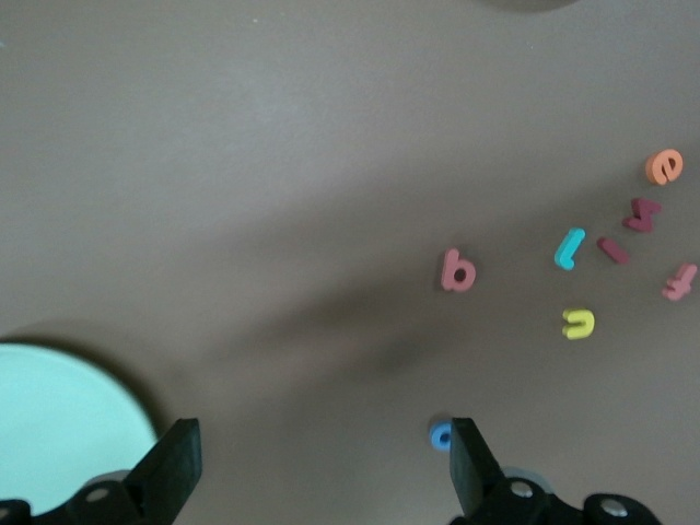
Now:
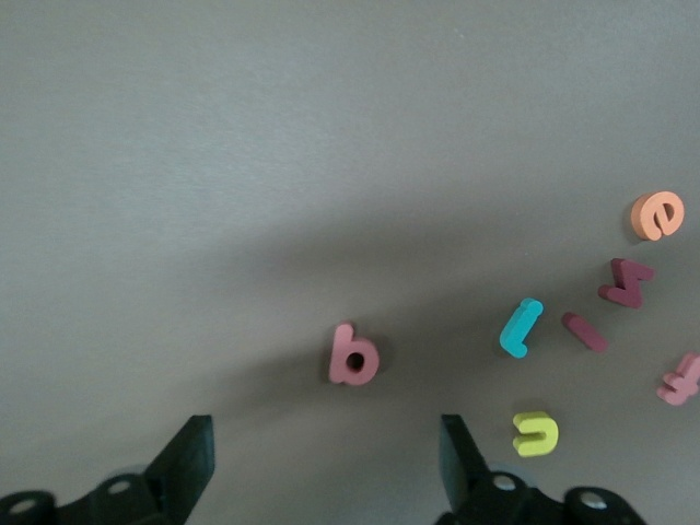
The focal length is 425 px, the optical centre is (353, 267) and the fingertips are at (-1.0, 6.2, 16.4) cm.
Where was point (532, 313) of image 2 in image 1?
[577, 238]
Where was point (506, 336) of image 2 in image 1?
[559, 254]
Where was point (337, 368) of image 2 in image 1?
[447, 280]
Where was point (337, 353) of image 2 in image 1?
[447, 269]
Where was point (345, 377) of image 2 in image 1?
[453, 286]
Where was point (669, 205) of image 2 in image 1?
[672, 159]
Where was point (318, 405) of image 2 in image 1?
[433, 306]
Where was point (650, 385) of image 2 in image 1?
[657, 287]
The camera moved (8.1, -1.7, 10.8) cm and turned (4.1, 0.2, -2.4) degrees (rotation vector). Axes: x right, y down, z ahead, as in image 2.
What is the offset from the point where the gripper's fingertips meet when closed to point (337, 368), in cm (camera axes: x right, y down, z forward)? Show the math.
Same point in image 1: (447, 280)
Lens distortion: small
Without the rotation = (447, 280) rotated by (-4.1, -0.2, 2.4) degrees = (445, 314)
Disparity in x = 445 - 337 = 108 px
Pixels from centre = 445 - 353 = 92 px
Depth = (focal length * move right - pixels from centre * move ahead) / disparity = (425 * 8.1 - 92 * 10.8) / 108 = (3442.5 - 993.6) / 108 = 2448.9 / 108 = 22.7 cm
Right of the camera = (x - centre x) * depth / focal length = (337 - 353) * 22.7 / 425 = -0.9 cm
Down from the camera = (y - centre y) * depth / focal length = (368 - 267) * 22.7 / 425 = 5.4 cm
Offset = (right, down, depth) - fingertips = (-0.9, 5.4, 22.7) - (-1.0, 6.2, 16.4) = (0.1, -0.8, 6.3) cm
Between the fingers? no
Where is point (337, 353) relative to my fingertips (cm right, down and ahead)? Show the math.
Same point in image 1: (447, 269)
Lens distortion: small
Without the rotation = (447, 269) rotated by (-4.1, -0.2, 2.4) degrees = (445, 303)
Disparity in x = 445 - 337 = 108 px
Pixels from centre = 445 - 353 = 92 px
Depth = (focal length * move right - pixels from centre * move ahead) / disparity = (425 * 8.1 - 92 * 10.8) / 108 = (3442.5 - 993.6) / 108 = 2448.9 / 108 = 22.7 cm
Right of the camera = (x - centre x) * depth / focal length = (337 - 353) * 22.7 / 425 = -0.9 cm
Down from the camera = (y - centre y) * depth / focal length = (353 - 267) * 22.7 / 425 = 4.6 cm
Offset = (right, down, depth) - fingertips = (-0.9, 4.6, 22.7) - (-1.0, 6.2, 16.4) = (0.1, -1.6, 6.3) cm
Between the fingers? no
